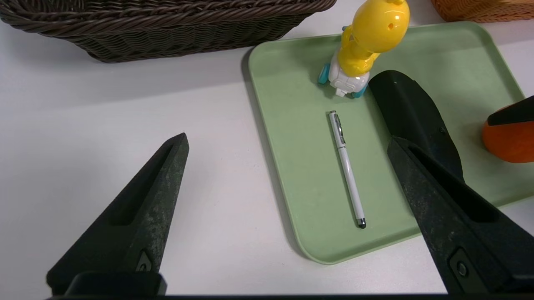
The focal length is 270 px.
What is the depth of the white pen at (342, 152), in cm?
30.8
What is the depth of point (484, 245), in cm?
6.8
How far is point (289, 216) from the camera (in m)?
0.282
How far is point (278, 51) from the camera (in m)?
0.344
